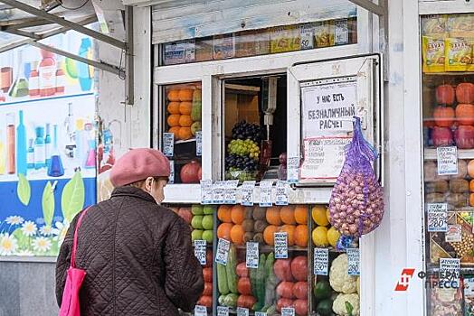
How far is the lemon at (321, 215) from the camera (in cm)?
504.3
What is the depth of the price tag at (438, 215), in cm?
468.0
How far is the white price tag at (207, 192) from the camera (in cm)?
545.7
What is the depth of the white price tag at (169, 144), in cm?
575.0
